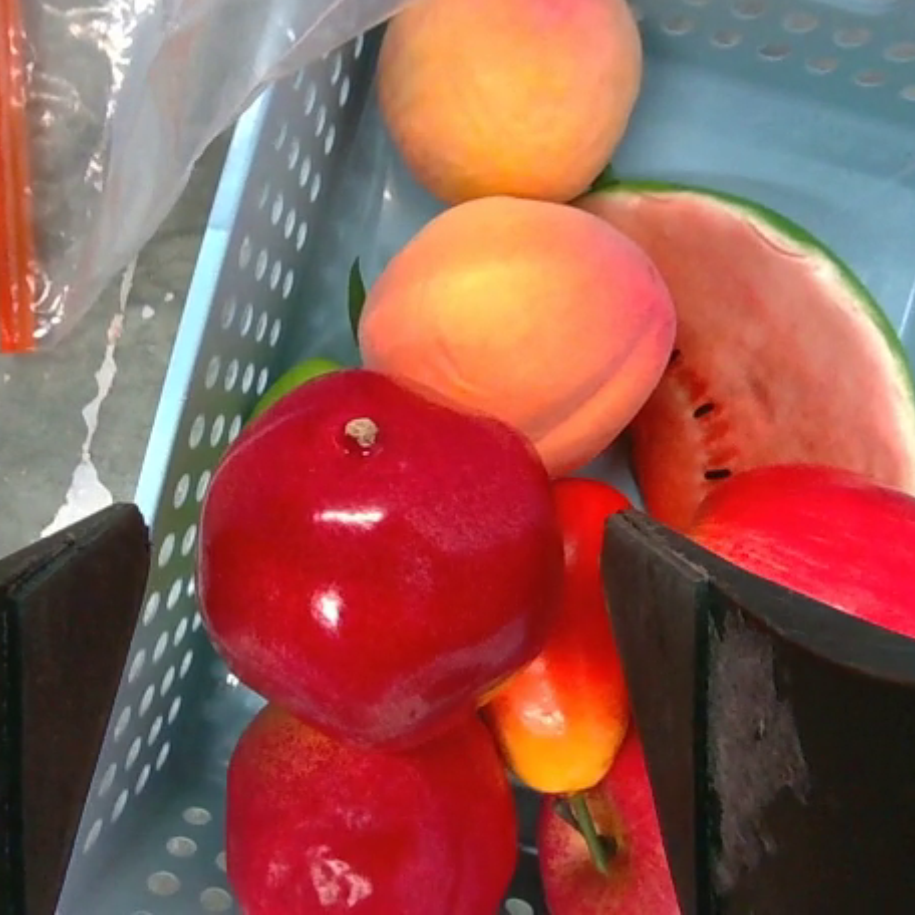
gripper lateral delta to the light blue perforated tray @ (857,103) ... 142 mm to the right
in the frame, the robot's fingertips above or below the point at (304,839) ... above
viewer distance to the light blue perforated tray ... 239 mm
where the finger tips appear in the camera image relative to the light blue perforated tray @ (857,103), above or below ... below
